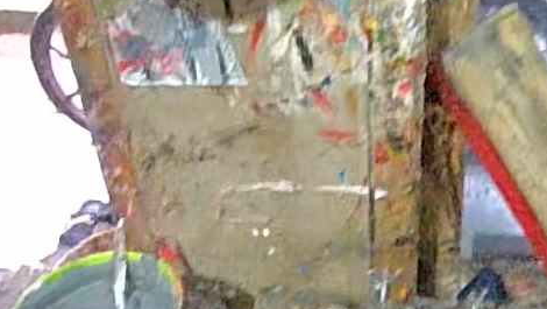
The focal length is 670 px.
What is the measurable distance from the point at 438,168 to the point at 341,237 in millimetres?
142

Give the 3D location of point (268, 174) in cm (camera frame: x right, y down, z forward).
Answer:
(-0.6, 2.3, 78.6)

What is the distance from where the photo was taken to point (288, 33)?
2.257 ft

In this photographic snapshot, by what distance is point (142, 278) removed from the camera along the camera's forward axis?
73.6 centimetres

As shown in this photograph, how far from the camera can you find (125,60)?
73.6 centimetres

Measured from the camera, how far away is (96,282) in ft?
2.363

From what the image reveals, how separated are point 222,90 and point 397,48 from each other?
0.194m

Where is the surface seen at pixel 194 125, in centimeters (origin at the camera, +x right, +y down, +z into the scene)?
(-8.9, -3.3, 76.3)

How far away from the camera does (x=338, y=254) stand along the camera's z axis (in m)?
0.802

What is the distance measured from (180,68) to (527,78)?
37.5cm

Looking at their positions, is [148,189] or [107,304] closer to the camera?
[107,304]

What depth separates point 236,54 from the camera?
27.97 inches

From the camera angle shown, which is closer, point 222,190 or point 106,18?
point 106,18

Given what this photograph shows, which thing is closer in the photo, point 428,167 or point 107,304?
point 107,304

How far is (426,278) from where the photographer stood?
90.0 centimetres

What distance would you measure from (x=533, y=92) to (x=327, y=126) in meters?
0.229

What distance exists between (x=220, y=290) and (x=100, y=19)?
1.102 feet

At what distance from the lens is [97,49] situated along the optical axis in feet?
2.421

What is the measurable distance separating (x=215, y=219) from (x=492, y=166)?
13.24 inches

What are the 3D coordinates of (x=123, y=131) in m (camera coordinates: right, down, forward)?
(-0.174, -0.027, 0.788)

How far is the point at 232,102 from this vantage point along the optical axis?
74.2 cm
